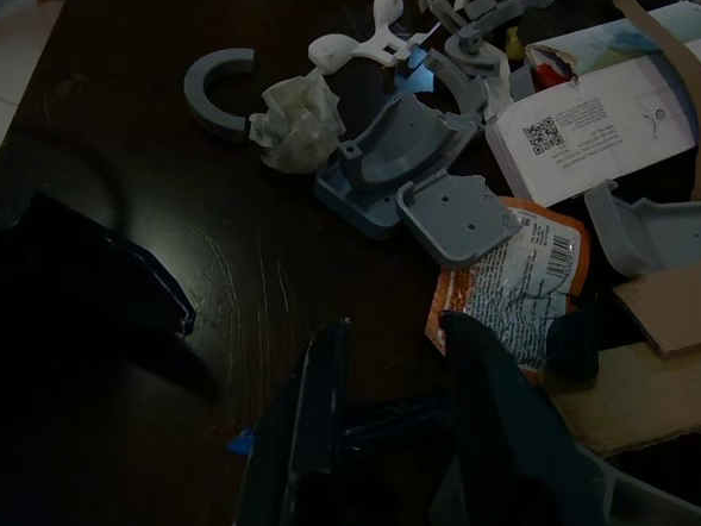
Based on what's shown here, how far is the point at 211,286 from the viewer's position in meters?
0.201

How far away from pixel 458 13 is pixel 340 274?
0.770 ft

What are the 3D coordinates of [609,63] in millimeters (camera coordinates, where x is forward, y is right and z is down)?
(255, 139, -107)

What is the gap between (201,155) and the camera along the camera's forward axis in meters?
0.242

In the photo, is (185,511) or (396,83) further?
(396,83)

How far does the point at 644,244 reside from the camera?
8.46 inches

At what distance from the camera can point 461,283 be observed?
20.7cm

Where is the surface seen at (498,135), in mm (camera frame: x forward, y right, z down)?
(244, 75, -65)

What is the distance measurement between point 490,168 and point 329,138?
97 millimetres

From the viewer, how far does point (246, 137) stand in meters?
0.248

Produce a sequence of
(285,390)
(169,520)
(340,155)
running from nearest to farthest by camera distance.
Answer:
(285,390), (169,520), (340,155)

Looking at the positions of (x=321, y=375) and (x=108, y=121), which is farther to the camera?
(x=108, y=121)

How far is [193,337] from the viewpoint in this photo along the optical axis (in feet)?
0.619

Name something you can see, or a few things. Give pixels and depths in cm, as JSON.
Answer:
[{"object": "orange packet", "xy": [518, 276], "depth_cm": 20.8}]

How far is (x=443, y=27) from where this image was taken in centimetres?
33.7

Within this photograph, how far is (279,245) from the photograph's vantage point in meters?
0.218

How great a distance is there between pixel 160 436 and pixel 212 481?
2.4cm

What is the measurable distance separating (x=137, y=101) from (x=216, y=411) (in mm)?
173
